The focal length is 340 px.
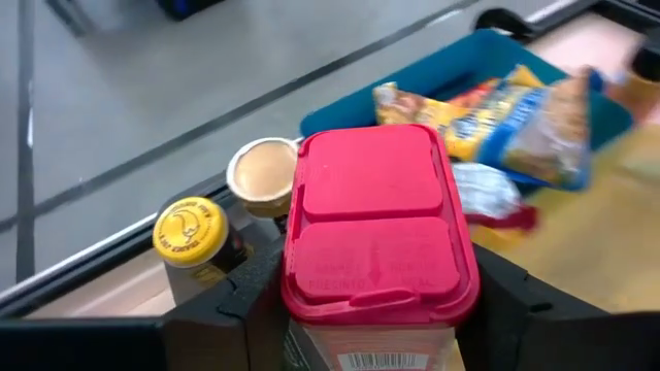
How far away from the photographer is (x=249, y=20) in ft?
7.12

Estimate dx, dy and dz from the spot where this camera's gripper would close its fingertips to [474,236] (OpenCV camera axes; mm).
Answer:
(80, 11, 103)

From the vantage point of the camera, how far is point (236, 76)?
6.149ft

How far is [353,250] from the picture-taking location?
82 mm

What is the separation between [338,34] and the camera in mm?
1949

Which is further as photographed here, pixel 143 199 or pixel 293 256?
pixel 143 199

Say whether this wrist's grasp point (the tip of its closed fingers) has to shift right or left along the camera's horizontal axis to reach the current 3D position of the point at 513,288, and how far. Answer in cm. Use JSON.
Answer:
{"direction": "right", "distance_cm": 2.7}

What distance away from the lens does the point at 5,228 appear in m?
1.51

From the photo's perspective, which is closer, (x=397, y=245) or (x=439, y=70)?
(x=397, y=245)

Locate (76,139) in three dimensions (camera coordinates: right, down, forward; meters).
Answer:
(-1.377, -0.266, 1.775)

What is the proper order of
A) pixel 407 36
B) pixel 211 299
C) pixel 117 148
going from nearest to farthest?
1. pixel 211 299
2. pixel 117 148
3. pixel 407 36

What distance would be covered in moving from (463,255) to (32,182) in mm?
2189

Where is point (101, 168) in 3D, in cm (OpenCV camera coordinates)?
(-114.3, -10.2, 163.4)

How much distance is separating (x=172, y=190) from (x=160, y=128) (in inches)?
17.33

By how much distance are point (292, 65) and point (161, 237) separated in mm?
1786

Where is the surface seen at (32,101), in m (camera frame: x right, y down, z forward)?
(-1.828, -0.533, 2.010)

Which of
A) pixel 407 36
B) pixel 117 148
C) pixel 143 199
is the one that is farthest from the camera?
pixel 407 36

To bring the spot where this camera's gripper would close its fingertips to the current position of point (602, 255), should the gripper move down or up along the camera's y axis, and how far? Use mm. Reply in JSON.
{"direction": "down", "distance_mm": 40}

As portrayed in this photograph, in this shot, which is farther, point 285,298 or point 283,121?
point 283,121

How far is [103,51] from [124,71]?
0.34 m

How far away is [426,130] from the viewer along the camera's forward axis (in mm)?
110

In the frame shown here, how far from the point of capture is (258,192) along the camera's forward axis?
9.19 inches

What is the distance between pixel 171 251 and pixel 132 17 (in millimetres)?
2857

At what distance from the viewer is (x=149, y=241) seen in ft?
1.14

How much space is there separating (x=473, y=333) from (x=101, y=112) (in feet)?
7.51

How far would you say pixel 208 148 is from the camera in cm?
160.1

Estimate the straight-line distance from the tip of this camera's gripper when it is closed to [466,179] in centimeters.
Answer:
13.4
